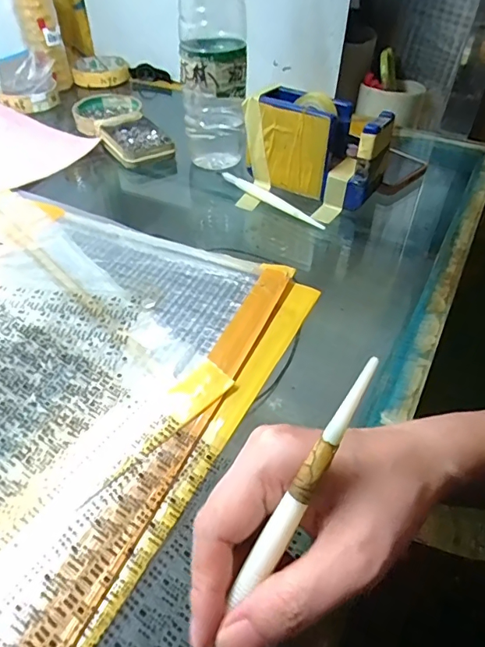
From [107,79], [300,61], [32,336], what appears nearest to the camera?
[32,336]

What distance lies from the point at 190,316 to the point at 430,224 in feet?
1.525

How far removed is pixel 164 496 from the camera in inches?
9.19

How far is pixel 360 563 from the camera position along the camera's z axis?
6.58 inches

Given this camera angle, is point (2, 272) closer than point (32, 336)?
No

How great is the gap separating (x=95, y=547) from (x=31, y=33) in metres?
0.708

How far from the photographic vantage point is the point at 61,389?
0.276 m

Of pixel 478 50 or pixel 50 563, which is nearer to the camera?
pixel 50 563

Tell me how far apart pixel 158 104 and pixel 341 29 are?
0.317 meters

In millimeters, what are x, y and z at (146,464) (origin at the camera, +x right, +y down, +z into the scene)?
(-52, 76, 244)

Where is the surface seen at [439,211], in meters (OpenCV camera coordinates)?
(0.272, -0.155, 0.629)

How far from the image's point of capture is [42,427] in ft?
0.843

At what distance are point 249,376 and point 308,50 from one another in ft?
1.575

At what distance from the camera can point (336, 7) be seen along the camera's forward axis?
526 millimetres

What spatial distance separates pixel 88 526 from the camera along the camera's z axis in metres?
0.220

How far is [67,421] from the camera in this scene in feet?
0.853

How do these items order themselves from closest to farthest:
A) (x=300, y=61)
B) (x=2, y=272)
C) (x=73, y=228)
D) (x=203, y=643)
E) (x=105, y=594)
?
(x=203, y=643) < (x=105, y=594) < (x=2, y=272) < (x=73, y=228) < (x=300, y=61)

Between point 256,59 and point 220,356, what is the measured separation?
0.507 m

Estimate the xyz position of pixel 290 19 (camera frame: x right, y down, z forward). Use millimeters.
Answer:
(59, -376, 561)

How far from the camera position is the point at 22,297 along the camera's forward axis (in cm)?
33.7

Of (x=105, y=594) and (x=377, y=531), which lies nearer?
(x=377, y=531)

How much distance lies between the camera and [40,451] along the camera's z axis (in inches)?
9.69

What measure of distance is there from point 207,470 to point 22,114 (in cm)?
57.0
